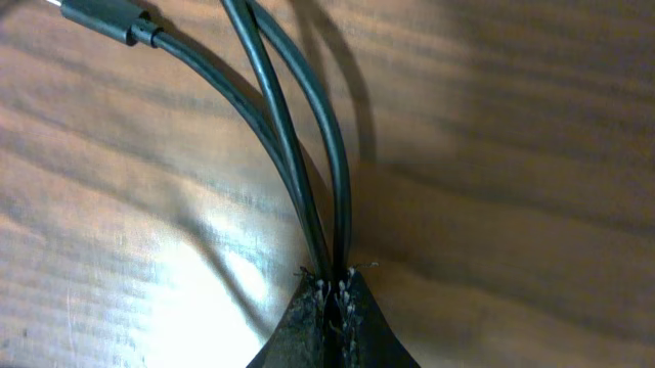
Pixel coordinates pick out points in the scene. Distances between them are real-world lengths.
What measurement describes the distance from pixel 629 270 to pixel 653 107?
0.046 meters

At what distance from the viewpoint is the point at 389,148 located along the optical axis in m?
0.097

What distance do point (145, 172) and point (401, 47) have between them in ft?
0.282

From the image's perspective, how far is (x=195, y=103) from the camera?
0.330 feet

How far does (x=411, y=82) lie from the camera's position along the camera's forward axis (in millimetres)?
96

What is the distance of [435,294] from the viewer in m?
0.098

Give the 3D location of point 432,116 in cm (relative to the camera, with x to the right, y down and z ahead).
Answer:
(3.1, -1.9, 9.6)

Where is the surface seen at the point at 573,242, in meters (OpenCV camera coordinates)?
(0.072, 0.017, 0.094)

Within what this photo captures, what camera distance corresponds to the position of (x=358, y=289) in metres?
0.081

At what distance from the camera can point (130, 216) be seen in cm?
10.3

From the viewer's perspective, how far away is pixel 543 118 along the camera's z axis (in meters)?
0.094

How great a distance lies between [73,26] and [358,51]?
3.51 inches

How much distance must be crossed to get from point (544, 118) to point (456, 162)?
28mm

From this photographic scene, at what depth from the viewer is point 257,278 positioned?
0.331 feet
